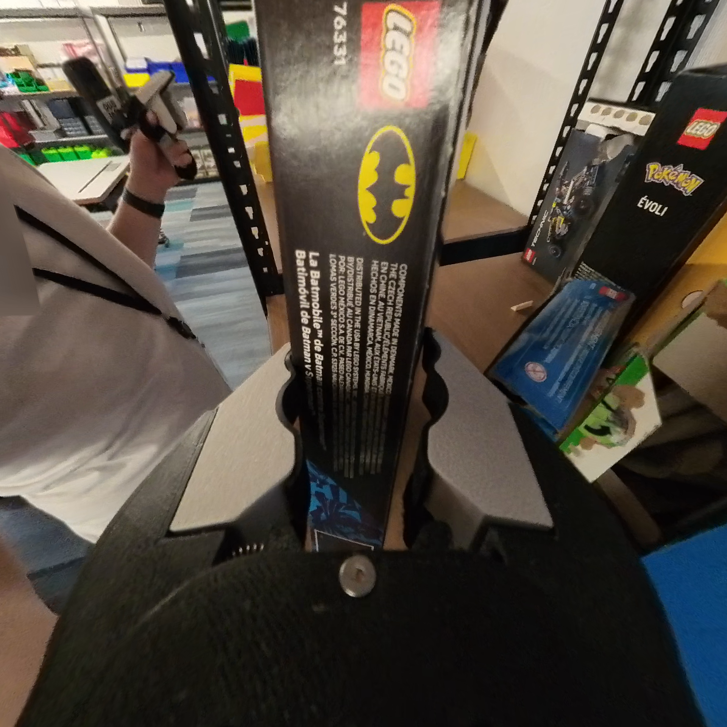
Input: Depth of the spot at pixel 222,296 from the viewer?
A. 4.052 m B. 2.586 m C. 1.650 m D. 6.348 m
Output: B
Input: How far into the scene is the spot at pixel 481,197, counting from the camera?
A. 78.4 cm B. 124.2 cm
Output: A
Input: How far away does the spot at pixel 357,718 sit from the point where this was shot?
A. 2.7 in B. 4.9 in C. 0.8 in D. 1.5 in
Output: D
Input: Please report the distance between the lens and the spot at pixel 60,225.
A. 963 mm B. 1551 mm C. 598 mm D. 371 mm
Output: D
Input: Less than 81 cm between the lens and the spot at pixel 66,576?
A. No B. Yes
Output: A
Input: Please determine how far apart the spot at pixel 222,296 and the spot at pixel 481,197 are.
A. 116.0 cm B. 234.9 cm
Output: B
